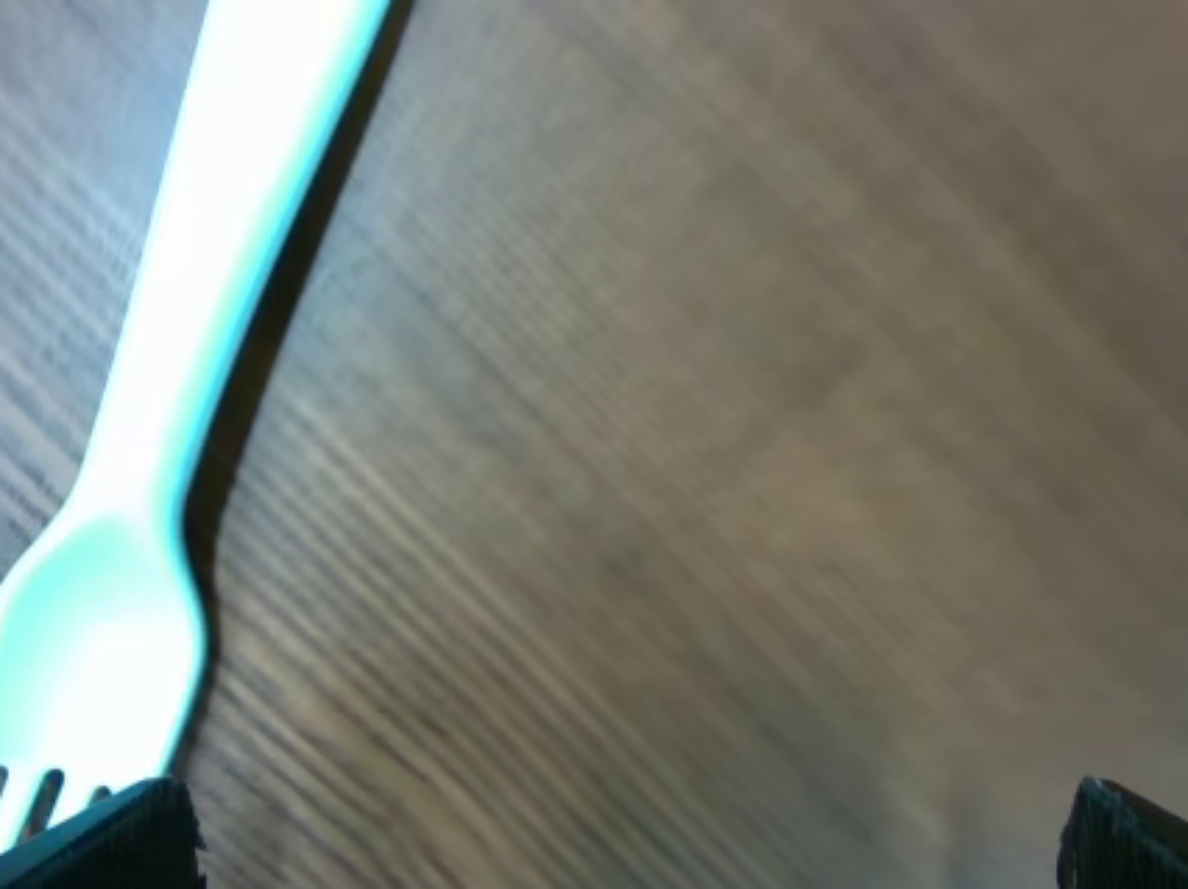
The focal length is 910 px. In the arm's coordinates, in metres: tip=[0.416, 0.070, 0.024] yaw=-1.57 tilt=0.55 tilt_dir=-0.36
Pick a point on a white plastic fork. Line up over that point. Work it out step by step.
White plastic fork: at (90, 645)
Spot straight below the gripper: (576, 753)
Error right in the picture ≈ -0.063 m
Error up in the picture ≈ 0.017 m
Picture right, in the arm's axes = (cos(yaw), sin(yaw)) = (cos(-1.57), sin(-1.57)) = (0.001, -1.000)
Picture up, in the arm's axes = (-sin(yaw), cos(yaw)) = (1.000, 0.001)
Move = error right × picture right + error up × picture up = -0.063 × (0.001, -1.000) + 0.017 × (1.000, 0.001) = (0.017, 0.063) m
New position = tip + move = (0.416, 0.070) + (0.017, 0.063) = (0.433, 0.133) m
Length of the move = √(0.017² + 0.063²) = 0.065 m
Lined up already (within 0.02 m)? 0.065 ≥ 0.02, so no
